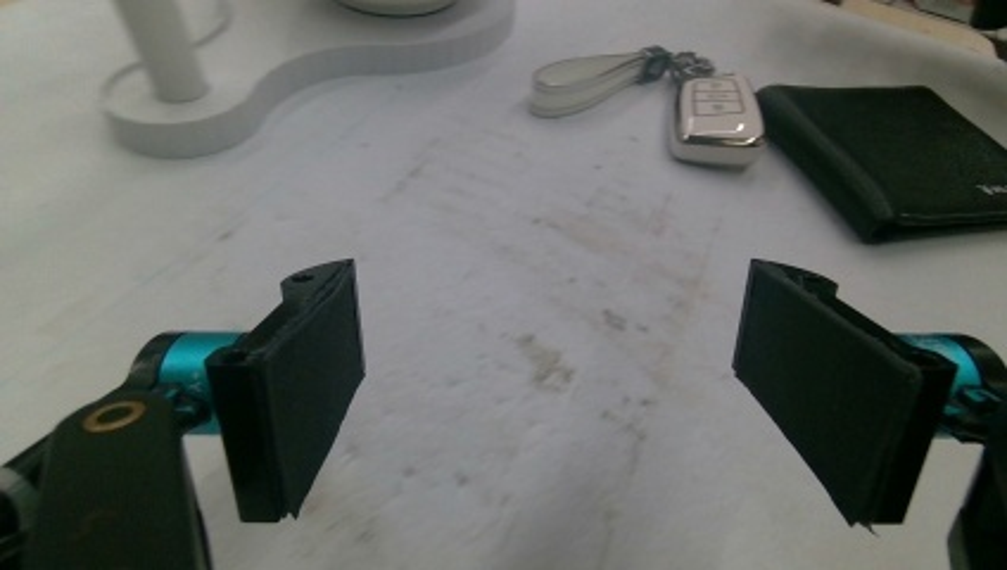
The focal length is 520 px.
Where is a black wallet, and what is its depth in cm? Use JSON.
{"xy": [903, 165], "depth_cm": 22.8}
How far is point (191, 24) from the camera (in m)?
0.26
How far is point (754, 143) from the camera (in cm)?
23.0
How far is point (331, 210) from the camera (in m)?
0.20
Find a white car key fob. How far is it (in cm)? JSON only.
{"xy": [718, 131], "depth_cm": 23.4}
